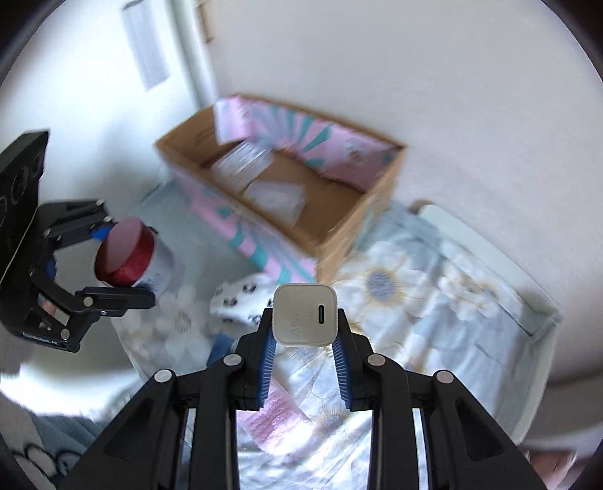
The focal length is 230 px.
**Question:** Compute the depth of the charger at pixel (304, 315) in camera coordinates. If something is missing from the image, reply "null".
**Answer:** 97 millimeters.

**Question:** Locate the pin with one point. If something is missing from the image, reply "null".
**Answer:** null

